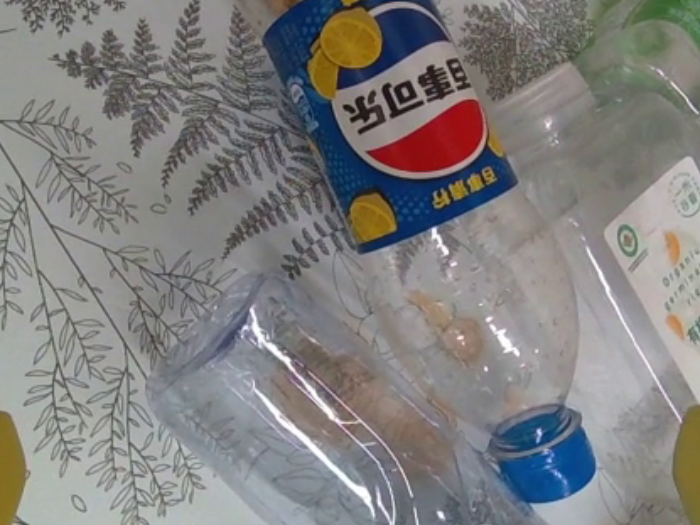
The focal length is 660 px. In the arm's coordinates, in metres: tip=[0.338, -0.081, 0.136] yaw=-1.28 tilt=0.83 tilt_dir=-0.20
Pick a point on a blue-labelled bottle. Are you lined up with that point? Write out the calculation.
Blue-labelled bottle: at (397, 113)
Spot straight below the gripper: (171, 406)
Gap right in the picture: about 0.049 m
Gap up in the picture: about 0.081 m
Picture right, in the arm's axes = (cos(yaw), sin(yaw)) = (cos(-1.28), sin(-1.28)) = (0.287, -0.958)
Picture up, in the arm's axes = (-sin(yaw), cos(yaw)) = (0.958, 0.287)
Move = gap right * picture right + gap up * picture up = 0.049 * (0.287, -0.958) + 0.081 * (0.958, 0.287) = (0.092, -0.024) m
Goal = tip + move = (0.338, -0.081) + (0.092, -0.024) = (0.430, -0.105) m
Length of the move = sqrt(0.092^2 + (-0.024)^2) = 0.095 m
Lined up (within 0.02 m)? 0.095 >= 0.02, so no
